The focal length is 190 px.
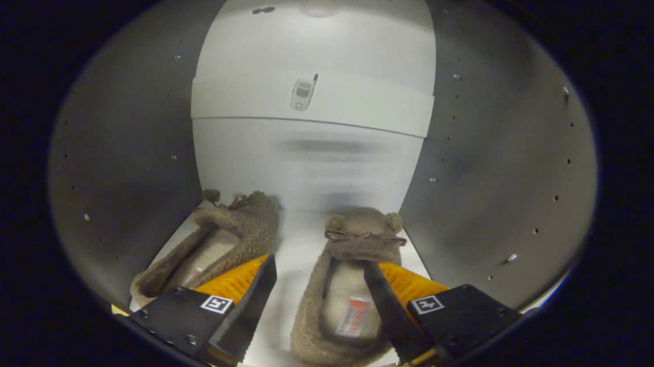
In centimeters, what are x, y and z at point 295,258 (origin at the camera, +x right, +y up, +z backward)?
(-3.7, -9.9, -20.0)

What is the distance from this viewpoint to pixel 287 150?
25.1cm

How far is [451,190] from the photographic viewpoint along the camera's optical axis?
0.174 m

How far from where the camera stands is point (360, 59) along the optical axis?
0.188 m

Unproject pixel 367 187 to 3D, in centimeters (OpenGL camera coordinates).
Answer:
(6.1, -0.7, -27.7)

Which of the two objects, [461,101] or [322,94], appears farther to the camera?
[322,94]

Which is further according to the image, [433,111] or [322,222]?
[322,222]

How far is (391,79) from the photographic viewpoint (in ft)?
0.656

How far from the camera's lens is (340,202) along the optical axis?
0.954 ft

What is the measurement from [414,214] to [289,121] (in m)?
0.224

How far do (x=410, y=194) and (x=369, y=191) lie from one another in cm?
6.3

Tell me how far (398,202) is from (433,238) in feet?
0.345

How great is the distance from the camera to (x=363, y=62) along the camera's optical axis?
0.190 meters

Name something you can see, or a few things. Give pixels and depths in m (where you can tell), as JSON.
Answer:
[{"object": "white cabinet shelf", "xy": [297, 246], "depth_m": 0.220}, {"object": "broad white horizontal band", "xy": [316, 100]}, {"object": "white shoe cabinet", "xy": [128, 160]}]

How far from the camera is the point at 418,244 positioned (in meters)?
0.220

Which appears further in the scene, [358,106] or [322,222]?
[322,222]

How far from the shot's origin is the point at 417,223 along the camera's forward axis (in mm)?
231

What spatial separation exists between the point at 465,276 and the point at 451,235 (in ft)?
0.181
